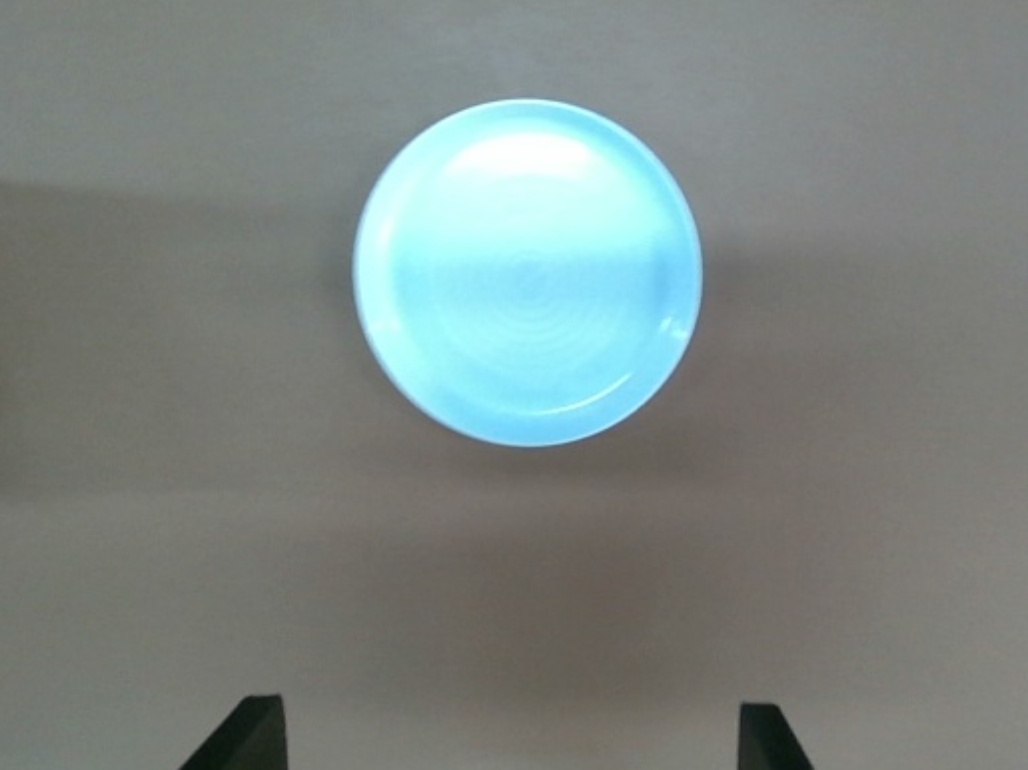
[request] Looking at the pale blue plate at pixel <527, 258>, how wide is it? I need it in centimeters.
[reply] 18.9 centimeters
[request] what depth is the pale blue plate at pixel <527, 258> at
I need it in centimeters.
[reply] 43.1 centimeters
